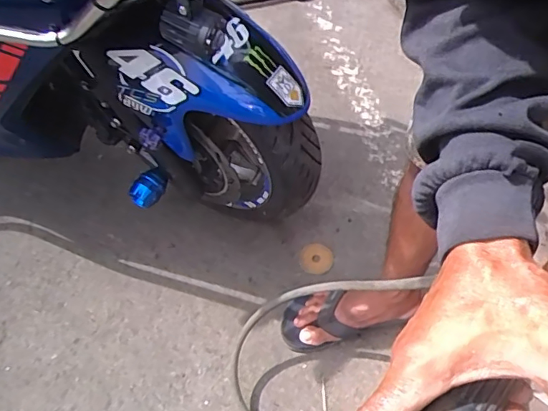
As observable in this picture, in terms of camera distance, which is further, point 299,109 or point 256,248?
point 256,248

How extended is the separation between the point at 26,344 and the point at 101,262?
0.201m

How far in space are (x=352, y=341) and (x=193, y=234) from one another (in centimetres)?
39.0

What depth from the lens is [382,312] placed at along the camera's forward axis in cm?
87.2

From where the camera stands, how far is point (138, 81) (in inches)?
27.57

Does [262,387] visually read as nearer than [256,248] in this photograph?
Yes

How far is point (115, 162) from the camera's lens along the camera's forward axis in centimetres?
126.0

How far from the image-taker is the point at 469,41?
12.49 inches

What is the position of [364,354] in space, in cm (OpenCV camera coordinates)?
(15.8, 26.2, 89.5)

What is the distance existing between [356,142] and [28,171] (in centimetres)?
77.4

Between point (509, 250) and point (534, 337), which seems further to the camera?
point (509, 250)

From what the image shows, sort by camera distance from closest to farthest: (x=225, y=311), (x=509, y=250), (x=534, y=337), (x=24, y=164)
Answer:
(x=534, y=337)
(x=509, y=250)
(x=225, y=311)
(x=24, y=164)

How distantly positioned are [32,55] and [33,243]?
52.2 cm

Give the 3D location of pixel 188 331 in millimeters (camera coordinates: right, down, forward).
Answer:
(-155, 229, 919)

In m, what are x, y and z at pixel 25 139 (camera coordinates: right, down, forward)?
(-0.427, -0.114, 0.858)

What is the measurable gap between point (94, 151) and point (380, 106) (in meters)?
0.716

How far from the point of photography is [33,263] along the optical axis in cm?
98.4

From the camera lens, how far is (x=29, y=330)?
2.952 feet

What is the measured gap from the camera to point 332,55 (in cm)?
144.2

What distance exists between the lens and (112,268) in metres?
0.999

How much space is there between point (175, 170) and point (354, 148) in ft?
1.686

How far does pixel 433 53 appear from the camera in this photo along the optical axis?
1.081ft

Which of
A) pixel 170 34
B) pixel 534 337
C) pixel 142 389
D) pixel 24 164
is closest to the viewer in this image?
pixel 534 337
